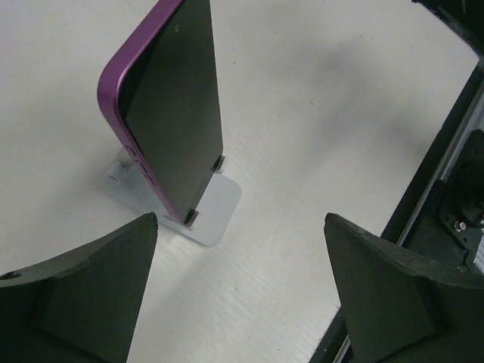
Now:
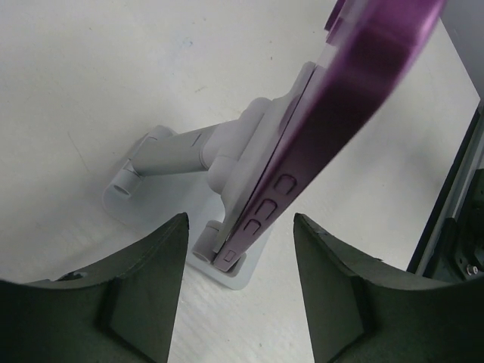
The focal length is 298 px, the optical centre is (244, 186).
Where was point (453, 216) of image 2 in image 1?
[441, 178]
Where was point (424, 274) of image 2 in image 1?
[408, 234]
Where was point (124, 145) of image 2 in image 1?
[116, 147]
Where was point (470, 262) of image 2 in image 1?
[458, 219]
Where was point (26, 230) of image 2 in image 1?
[55, 209]
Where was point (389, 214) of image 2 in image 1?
[363, 181]
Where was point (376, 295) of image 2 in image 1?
on the gripper
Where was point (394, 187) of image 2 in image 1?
[368, 156]
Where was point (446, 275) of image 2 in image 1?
[432, 233]
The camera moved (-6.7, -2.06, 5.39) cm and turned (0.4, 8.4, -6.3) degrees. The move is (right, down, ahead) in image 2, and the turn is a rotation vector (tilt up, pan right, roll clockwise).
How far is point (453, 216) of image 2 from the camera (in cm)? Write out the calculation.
In image 1: (441, 178)
Lens distortion: small
Corrected for the turn = (441, 178) rotated by (-0.4, -8.4, 6.3) degrees = (383, 198)
Shift in x = 383 − 453 = -70 px
Pixels from centre = 383 − 244 = 139 px
Depth = (focal length × move right − pixels from centre × move ahead) ÷ shift = (298 × (-6.7) − 139 × 5.39) ÷ (-70) = (-1996.6 − 749.21) ÷ (-70) = -2745.81 ÷ (-70) = 39.2 cm
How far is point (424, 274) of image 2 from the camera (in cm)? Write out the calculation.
In image 1: (408, 234)
Lens distortion: small
Corrected for the turn = (408, 234) rotated by (-0.4, -8.4, 6.3) degrees = (349, 247)
Shift in x = 349 − 424 = -75 px
Pixels from centre = 349 − 244 = 105 px
Depth = (focal length × move right − pixels from centre × move ahead) ÷ shift = (298 × (-6.7) − 105 × 5.39) ÷ (-75) = (-1996.6 − 565.95) ÷ (-75) = -2562.55 ÷ (-75) = 34.2 cm
